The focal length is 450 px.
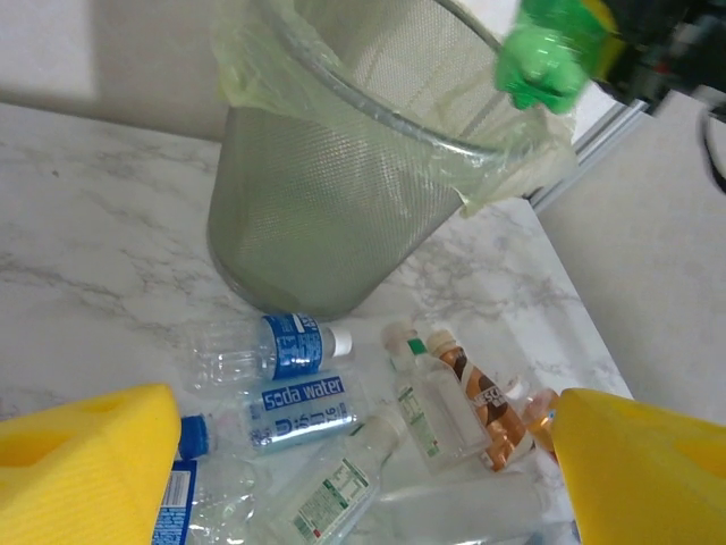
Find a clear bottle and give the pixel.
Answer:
(297, 411)

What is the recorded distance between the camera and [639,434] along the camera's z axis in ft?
0.233

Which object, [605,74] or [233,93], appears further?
[233,93]

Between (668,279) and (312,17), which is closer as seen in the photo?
(312,17)

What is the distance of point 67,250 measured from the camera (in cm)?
41.9

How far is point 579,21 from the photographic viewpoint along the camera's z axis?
0.841ft

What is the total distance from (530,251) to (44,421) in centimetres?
79.2

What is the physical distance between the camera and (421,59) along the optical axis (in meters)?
0.452

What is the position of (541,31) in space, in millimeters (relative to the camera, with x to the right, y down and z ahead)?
(109, -145, 266)

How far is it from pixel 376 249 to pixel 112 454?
1.014 ft

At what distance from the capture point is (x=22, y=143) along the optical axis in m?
0.458

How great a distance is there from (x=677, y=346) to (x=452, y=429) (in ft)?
1.596

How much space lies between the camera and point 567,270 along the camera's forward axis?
0.867 metres

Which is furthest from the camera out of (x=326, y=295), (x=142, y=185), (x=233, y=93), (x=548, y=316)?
(x=548, y=316)

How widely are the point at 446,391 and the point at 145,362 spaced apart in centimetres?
29.0

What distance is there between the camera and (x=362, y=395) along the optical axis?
470mm

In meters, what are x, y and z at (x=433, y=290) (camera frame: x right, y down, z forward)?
(0.100, 0.027, 0.615)

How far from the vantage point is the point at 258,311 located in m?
0.475
